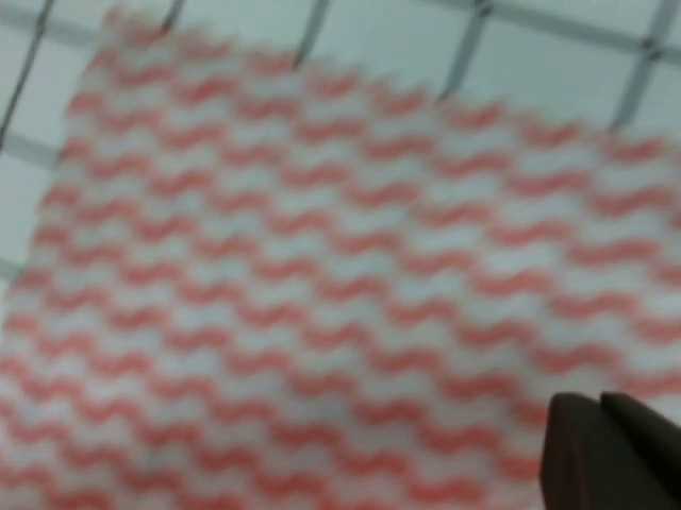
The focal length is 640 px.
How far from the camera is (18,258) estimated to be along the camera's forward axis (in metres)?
0.205

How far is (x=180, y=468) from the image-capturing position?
19.4cm

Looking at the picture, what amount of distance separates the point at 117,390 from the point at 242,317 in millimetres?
45

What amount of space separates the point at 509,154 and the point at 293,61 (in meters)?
0.067

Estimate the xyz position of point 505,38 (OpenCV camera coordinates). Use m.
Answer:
(0.046, -0.064, 0.180)

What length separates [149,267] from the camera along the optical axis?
7.75 inches

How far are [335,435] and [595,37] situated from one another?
131 millimetres

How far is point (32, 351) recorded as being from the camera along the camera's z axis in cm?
20.3

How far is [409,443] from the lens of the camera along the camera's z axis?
0.183 metres

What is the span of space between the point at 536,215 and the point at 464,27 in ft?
0.187

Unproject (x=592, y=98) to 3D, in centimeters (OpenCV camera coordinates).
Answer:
(6.8, -4.6, 17.5)

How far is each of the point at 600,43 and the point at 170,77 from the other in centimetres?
12.2

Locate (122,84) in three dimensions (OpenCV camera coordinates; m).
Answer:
(-0.066, -0.056, 0.198)

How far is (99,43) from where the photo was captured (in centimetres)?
20.1

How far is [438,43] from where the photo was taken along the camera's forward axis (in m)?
0.183

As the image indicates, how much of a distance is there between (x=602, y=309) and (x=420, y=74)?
82mm

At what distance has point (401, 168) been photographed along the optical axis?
0.181 metres

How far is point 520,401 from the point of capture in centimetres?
17.8
